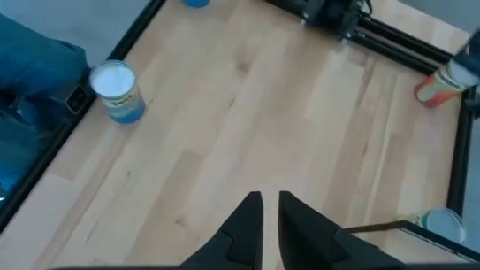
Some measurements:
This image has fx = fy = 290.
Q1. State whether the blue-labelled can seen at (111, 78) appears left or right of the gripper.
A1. left

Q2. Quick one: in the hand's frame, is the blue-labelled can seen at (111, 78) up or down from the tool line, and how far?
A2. up by 1.3 centimeters

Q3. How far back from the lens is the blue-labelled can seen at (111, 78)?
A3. 45.7 centimeters

